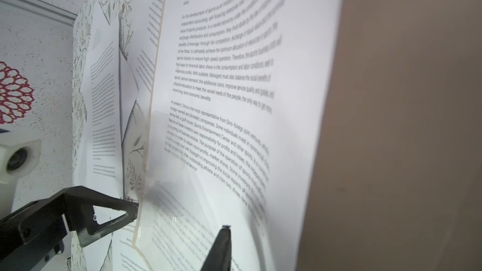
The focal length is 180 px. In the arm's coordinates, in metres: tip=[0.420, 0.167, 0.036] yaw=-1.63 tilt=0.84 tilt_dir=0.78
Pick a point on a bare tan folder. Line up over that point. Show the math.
Bare tan folder: at (411, 146)
Where the gripper would land: (262, 229)
Offset right in the picture ≈ 0.066 m
Offset up in the picture ≈ 0.045 m
Picture right, in the arm's axes = (cos(yaw), sin(yaw)) = (cos(-1.63), sin(-1.63)) = (-0.059, -0.998)
Picture up, in the arm's axes = (-sin(yaw), cos(yaw)) = (0.998, -0.059)
Move = offset right × picture right + offset up × picture up = 0.066 × (-0.059, -0.998) + 0.045 × (0.998, -0.059) = (0.041, -0.069) m
Goal = tip + move = (0.420, 0.167) + (0.041, -0.069) = (0.461, 0.098) m
Length of the move = √(0.041² + (-0.069)²) = 0.080 m
Lined up before moving (within 0.02 m)? 0.080 ≥ 0.02, so no
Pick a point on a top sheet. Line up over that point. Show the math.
Top sheet: at (229, 76)
Where the gripper would land: (262, 229)
Offset right in the picture ≈ -0.019 m
Offset up in the picture ≈ 0.087 m
Picture right, in the arm's axes = (cos(yaw), sin(yaw)) = (cos(-1.63), sin(-1.63)) = (-0.059, -0.998)
Picture up, in the arm's axes = (-sin(yaw), cos(yaw)) = (0.998, -0.059)
Move = offset right × picture right + offset up × picture up = -0.019 × (-0.059, -0.998) + 0.087 × (0.998, -0.059) = (0.088, 0.014) m
Goal = tip + move = (0.420, 0.167) + (0.088, 0.014) = (0.508, 0.181) m
Length of the move = √(0.088² + 0.014²) = 0.089 m
Lined up before moving (within 0.02 m)? 0.089 ≥ 0.02, so no
